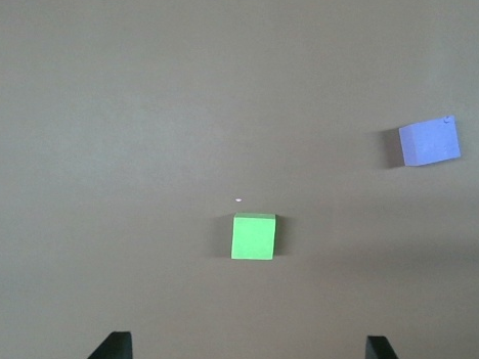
> For grasp planning: is the width of the matte purple foam cube near x=429, y=142 more than 10 centimetres? Reply YES or NO.
NO.
> Is the matte purple foam cube near x=429, y=142 to the right of the green cube near x=254, y=229 or to the left of it, in the image?
Right.
> On the screen, to get to the green cube near x=254, y=229, which vertical direction does the matte purple foam cube near x=429, y=142 need to take?
Down.
